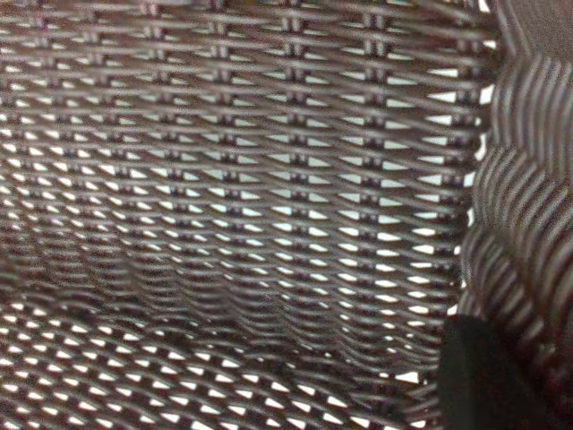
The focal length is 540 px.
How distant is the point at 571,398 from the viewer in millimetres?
105

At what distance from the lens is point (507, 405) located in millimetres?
88

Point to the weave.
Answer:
(233,180)

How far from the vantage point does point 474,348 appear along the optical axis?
0.348 ft
